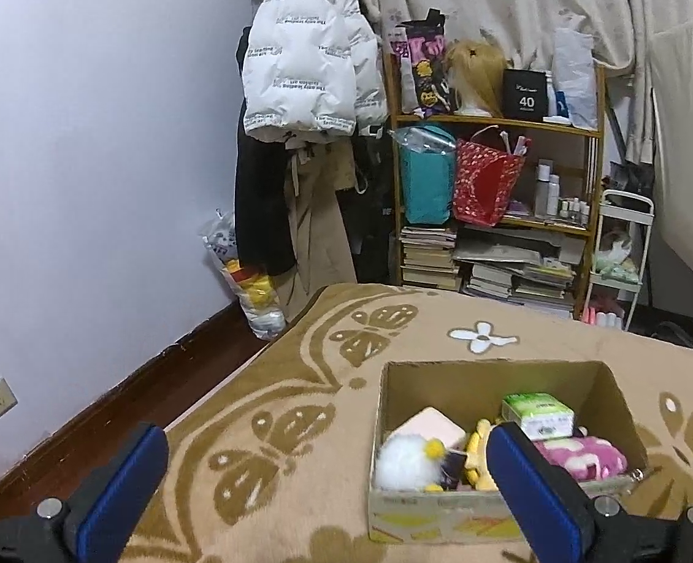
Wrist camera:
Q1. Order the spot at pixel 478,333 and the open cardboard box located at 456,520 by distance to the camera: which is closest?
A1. The nearer one is the open cardboard box located at 456,520.

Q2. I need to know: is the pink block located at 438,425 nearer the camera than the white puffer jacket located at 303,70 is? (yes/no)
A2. yes

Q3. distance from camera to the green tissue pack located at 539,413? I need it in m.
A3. I'd estimate 0.289 meters.

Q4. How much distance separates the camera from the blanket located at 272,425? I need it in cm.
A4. I'd say 44.3 centimeters.

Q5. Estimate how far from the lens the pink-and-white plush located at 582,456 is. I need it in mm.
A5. Depth: 245 millimeters.

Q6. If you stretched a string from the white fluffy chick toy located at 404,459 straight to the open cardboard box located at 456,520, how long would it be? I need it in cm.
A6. It's about 7.5 centimeters.

